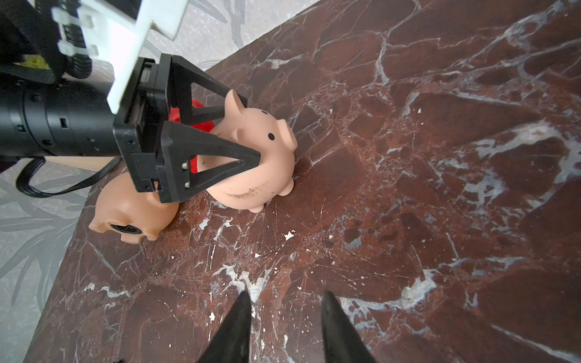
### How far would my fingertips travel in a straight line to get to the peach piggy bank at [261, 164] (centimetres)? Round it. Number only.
13

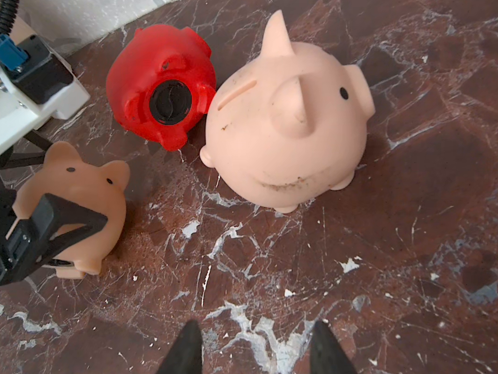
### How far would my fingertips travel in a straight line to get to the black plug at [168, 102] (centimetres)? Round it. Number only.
26

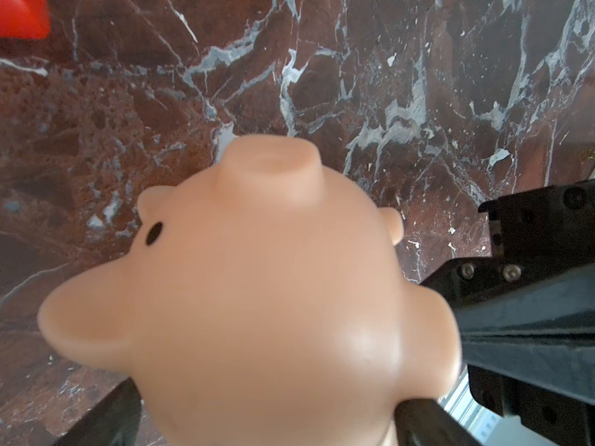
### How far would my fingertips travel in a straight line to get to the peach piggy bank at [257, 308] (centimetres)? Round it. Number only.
5

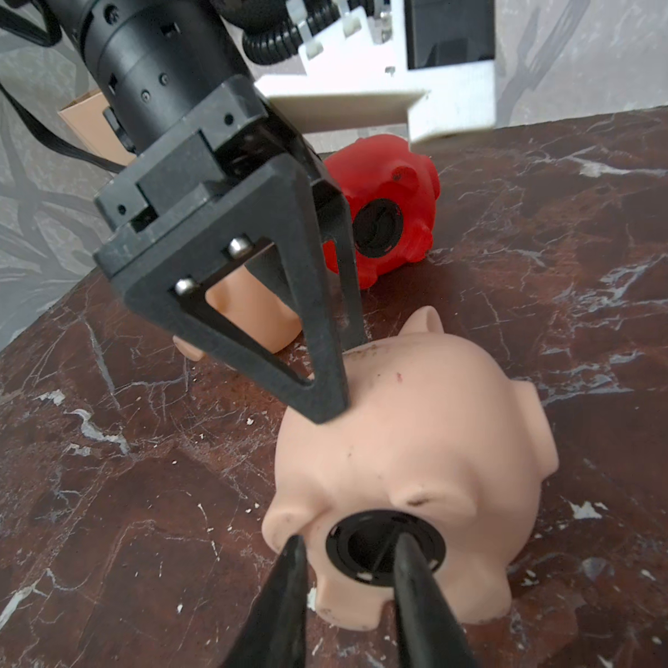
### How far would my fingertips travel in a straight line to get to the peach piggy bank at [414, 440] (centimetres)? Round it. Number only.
4

